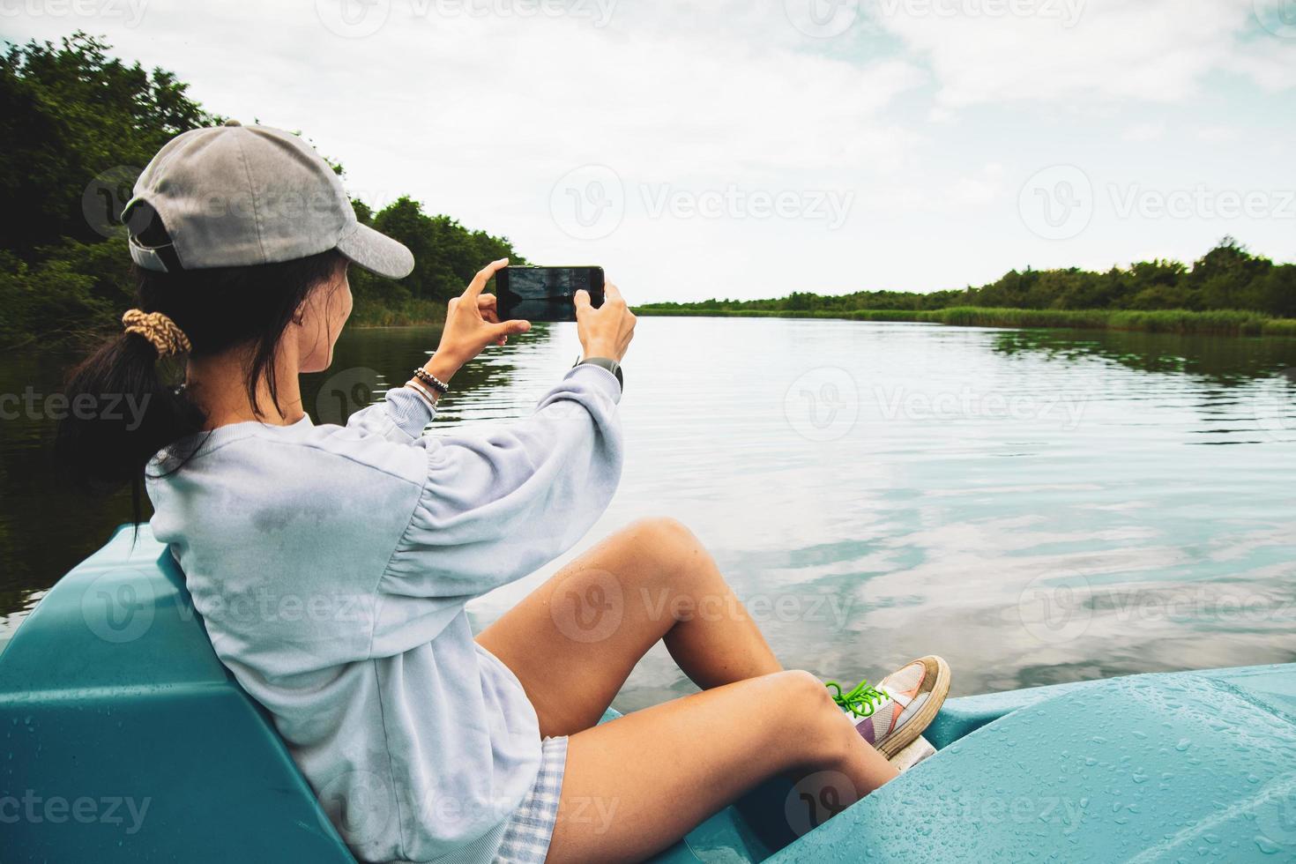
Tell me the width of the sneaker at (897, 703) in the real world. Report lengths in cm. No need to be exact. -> The real width of the sneaker at (897, 703) is roughly 10 centimetres.
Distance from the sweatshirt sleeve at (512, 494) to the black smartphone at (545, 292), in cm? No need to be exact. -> The distance from the black smartphone at (545, 292) to the sweatshirt sleeve at (512, 494) is 40 centimetres.
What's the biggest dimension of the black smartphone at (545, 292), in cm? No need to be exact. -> At full length, the black smartphone at (545, 292) measures close to 13 centimetres.
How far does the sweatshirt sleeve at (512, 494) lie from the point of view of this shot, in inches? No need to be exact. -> The distance from the camera to the sweatshirt sleeve at (512, 494) is 38 inches.
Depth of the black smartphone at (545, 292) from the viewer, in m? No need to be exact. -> The z-distance from the camera to the black smartphone at (545, 292) is 1.28 metres.
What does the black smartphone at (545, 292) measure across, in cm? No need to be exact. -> The physical width of the black smartphone at (545, 292) comes out to 7 centimetres.
